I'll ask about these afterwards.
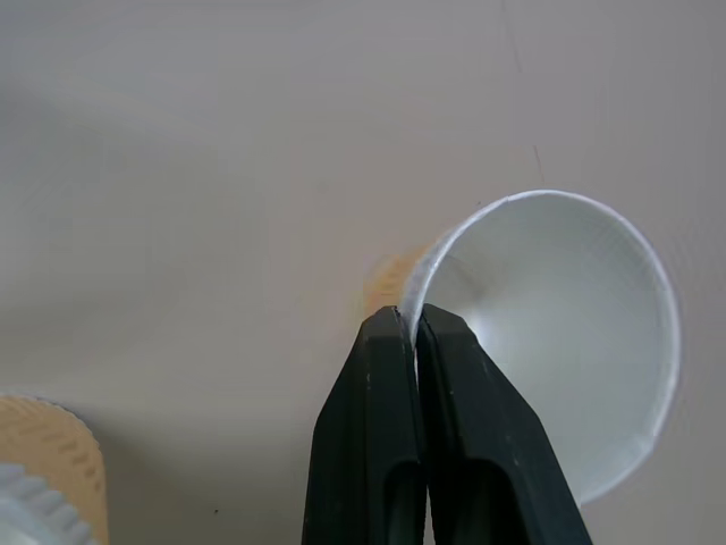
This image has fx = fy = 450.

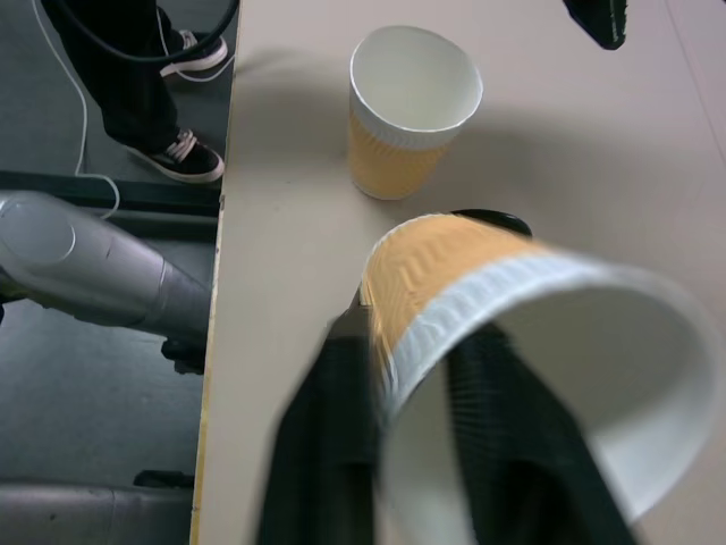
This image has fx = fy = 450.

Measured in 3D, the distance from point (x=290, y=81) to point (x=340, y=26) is 7.1 cm.
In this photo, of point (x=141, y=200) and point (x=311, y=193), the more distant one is point (x=141, y=200).
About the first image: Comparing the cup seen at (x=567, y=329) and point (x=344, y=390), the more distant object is the cup seen at (x=567, y=329).
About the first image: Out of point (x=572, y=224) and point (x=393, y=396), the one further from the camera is point (x=572, y=224).
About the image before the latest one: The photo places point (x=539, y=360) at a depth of 12.8 cm.
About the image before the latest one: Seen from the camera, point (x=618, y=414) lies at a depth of 10.4 cm.
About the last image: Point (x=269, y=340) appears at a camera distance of 27.0 cm.
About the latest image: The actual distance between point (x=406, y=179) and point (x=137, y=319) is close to 35.0 cm.
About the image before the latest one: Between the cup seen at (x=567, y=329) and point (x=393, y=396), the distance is 7.6 cm.
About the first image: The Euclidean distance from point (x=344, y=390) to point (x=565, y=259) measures 7.3 cm.
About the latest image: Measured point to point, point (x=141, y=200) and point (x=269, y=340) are 86.6 cm apart.
